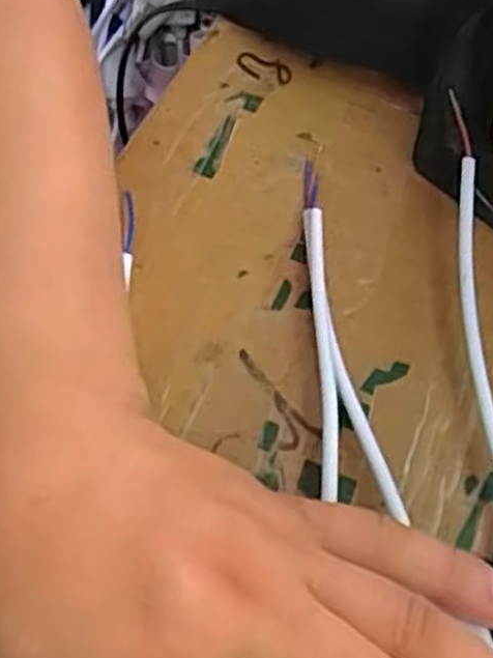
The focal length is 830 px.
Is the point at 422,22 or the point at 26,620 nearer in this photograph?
the point at 26,620

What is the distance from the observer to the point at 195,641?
0.191m

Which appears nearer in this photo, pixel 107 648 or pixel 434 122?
pixel 107 648

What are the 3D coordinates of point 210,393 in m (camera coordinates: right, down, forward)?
(-0.012, 0.021, 0.300)

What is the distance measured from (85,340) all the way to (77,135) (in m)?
0.074

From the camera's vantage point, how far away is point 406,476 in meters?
0.285

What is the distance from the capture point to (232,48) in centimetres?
37.7

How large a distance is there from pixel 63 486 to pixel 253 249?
133 mm

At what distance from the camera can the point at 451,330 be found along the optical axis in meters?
0.308

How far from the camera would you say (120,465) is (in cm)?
22.8

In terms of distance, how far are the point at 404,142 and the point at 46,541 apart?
219 mm

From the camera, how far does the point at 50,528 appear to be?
213mm

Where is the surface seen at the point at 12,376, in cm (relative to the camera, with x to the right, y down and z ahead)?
(-6.2, 1.1, 23.7)

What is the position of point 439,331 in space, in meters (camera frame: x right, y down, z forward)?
(0.072, 0.000, 0.308)

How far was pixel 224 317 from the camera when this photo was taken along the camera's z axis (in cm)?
31.2

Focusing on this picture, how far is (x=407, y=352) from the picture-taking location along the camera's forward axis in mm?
303

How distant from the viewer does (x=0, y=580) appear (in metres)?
0.209

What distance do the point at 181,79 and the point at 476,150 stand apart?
14.1 centimetres

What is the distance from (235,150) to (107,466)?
0.168 metres

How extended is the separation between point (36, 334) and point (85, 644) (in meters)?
0.085
